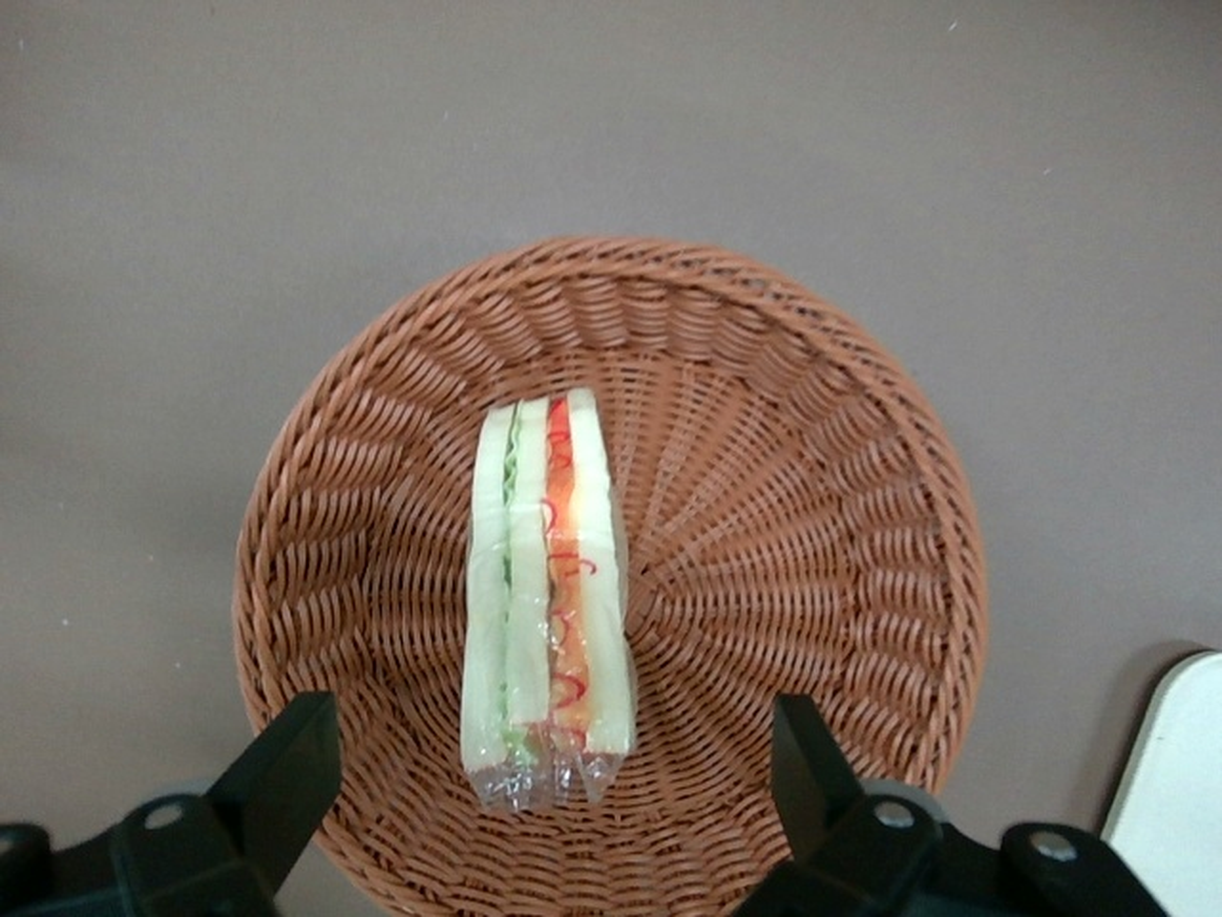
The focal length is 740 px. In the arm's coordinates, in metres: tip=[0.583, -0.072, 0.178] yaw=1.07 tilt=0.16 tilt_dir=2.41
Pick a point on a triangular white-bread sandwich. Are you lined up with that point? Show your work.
Triangular white-bread sandwich: pixel (543, 595)
Where the gripper would land: (568, 635)
Error right in the image ≈ -0.008 m
Error up in the image ≈ 0.010 m
Image right, in the arm's axes = (cos(yaw), sin(yaw)) = (cos(1.07), sin(1.07)) = (0.480, 0.877)
Image up, in the arm's axes = (-sin(yaw), cos(yaw)) = (-0.877, 0.480)
Move = error right · image right + error up · image up = -0.008 · (0.480, 0.877) + 0.010 · (-0.877, 0.480) = (-0.013, -0.002) m
New position = tip + move = (0.583, -0.072) + (-0.013, -0.002) = (0.570, -0.074) m
Distance to move = √((-0.013)² + (-0.002)²) = 0.013 m
Lined up (within 0.02 m)? 0.013 < 0.02, so yes
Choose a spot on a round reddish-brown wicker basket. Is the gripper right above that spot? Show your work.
Round reddish-brown wicker basket: pixel (804, 497)
Where the gripper would land: (568, 635)
Error right in the image ≈ 0.103 m
Error up in the image ≈ 0.036 m
Image right, in the arm's axes = (cos(yaw), sin(yaw)) = (cos(1.07), sin(1.07)) = (0.480, 0.877)
Image up, in the arm's axes = (-sin(yaw), cos(yaw)) = (-0.877, 0.480)
Move = error right · image right + error up · image up = 0.103 · (0.480, 0.877) + 0.036 · (-0.877, 0.480) = (0.018, 0.108) m
New position = tip + move = (0.583, -0.072) + (0.018, 0.108) = (0.601, 0.036) m
Distance to move = √(0.018² + 0.108²) = 0.109 m
Lined up (within 0.02 m)? 0.109 ≥ 0.02, so no
